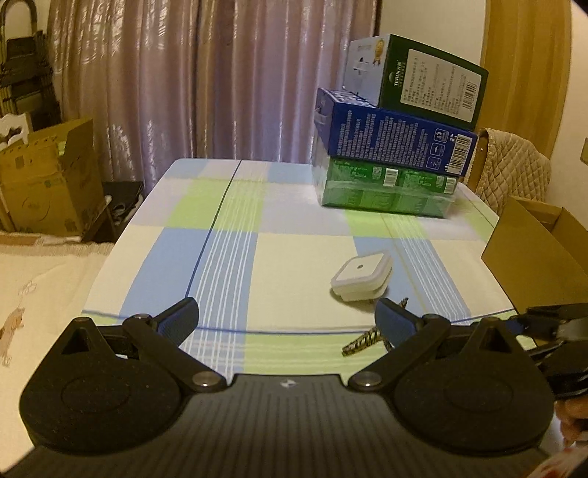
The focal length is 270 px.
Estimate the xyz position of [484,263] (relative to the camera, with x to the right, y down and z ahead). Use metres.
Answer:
(0.344, 0.053, 0.389)

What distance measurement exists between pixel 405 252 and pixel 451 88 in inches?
11.36

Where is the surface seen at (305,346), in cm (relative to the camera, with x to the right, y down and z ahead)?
(1.8, 11.4, 26.0)

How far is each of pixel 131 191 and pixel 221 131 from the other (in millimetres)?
606

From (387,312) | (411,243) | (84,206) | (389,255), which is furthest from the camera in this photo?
(84,206)

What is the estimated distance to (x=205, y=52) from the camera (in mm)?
1037

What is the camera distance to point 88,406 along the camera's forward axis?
0.130 ft

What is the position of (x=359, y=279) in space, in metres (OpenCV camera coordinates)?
(0.076, 0.049, 0.283)

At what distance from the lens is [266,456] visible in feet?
0.123

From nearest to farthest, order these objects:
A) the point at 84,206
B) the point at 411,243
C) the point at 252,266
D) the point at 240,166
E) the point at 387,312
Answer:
1. the point at 387,312
2. the point at 252,266
3. the point at 411,243
4. the point at 240,166
5. the point at 84,206

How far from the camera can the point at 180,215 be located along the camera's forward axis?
423 millimetres

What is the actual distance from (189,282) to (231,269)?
0.057 metres

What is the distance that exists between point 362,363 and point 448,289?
0.187 m

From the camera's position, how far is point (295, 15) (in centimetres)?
102.1

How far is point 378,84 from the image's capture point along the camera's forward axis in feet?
1.207

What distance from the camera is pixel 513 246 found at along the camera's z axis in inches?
12.64

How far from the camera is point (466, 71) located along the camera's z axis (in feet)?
1.071

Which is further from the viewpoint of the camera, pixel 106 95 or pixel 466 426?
pixel 106 95

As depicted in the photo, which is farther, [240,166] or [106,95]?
[106,95]

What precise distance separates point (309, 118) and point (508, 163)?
98.8 cm

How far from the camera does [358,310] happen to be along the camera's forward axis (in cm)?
30.3

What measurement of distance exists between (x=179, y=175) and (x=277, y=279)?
346 millimetres

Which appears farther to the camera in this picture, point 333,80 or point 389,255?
point 333,80
